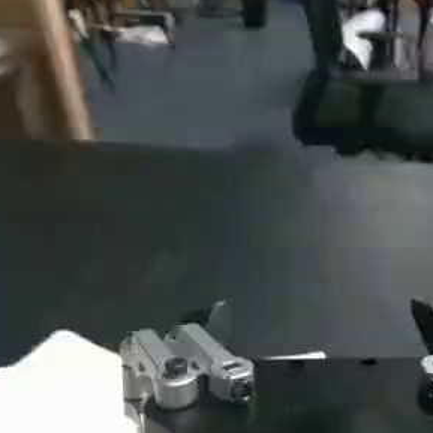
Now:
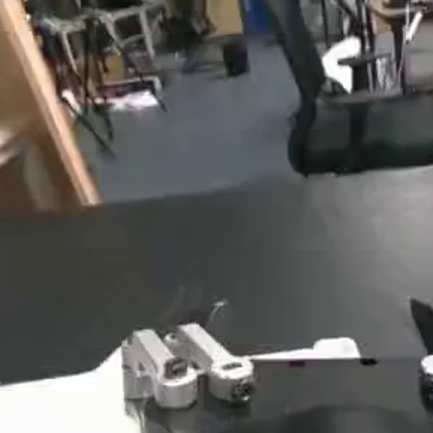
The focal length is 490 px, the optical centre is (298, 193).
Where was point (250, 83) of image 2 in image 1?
[265, 38]
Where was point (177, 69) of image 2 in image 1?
[192, 10]
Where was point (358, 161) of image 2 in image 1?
[362, 139]
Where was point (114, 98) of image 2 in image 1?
[123, 27]
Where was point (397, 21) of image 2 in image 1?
[425, 2]
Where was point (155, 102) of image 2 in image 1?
[164, 40]
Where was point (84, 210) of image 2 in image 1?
[78, 144]
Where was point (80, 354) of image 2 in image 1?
[46, 304]
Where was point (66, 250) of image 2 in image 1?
[48, 185]
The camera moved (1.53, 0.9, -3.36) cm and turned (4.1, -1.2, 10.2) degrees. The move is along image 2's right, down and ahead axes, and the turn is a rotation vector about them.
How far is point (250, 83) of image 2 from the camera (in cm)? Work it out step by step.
Match in image 1: (265, 38)
Lens distortion: small
Corrected for the turn = (265, 38) rotated by (-4.1, 1.2, -10.2) degrees = (253, 83)
Disparity in x = 253 − 250 = 3 px, too small to triangulate
Depth ≈ 502.5 cm
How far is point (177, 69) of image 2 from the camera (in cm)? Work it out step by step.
Match in image 1: (192, 10)
Lens distortion: small
Corrected for the turn = (192, 10) rotated by (-4.1, 1.2, -10.2) degrees = (178, 70)
Disparity in x = 178 − 177 = 1 px, too small to triangulate
Depth ≈ 606.1 cm
